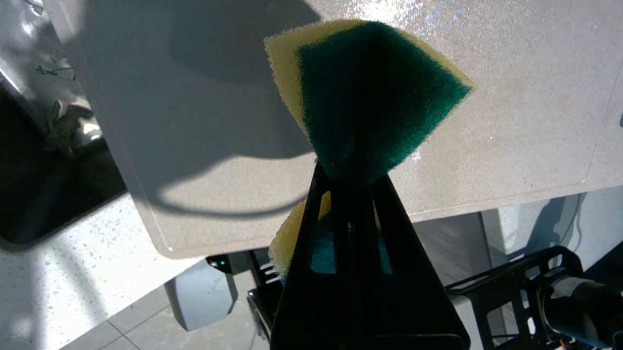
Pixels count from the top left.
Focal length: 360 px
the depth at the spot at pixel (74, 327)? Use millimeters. It's 341mm away.
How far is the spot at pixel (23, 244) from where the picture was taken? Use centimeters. 30.6cm from the camera.
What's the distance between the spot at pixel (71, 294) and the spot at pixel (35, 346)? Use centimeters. Around 6.0cm, point to point.
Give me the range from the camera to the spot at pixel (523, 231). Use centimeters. The depth is 58.2cm.
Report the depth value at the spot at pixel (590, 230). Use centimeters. The spot at pixel (590, 230) sits about 65.8cm away.
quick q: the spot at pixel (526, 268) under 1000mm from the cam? Yes
